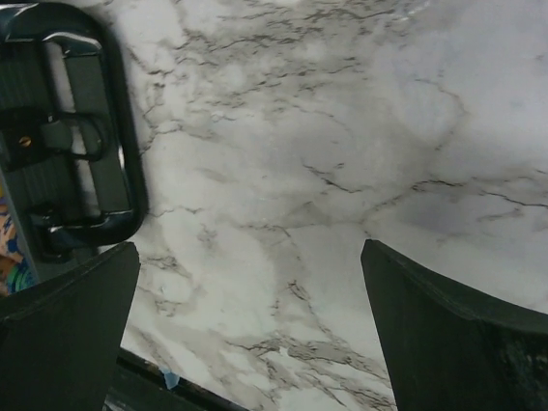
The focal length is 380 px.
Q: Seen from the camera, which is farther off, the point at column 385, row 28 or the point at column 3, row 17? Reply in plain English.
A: The more distant is the point at column 3, row 17.
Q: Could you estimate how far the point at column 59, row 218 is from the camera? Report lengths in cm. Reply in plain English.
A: Its depth is about 22.3 cm.
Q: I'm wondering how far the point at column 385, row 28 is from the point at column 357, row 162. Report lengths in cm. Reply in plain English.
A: roughly 5.4 cm
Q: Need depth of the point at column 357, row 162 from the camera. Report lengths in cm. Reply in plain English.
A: 16.5 cm.
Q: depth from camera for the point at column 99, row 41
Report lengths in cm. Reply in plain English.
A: Roughly 18.5 cm.
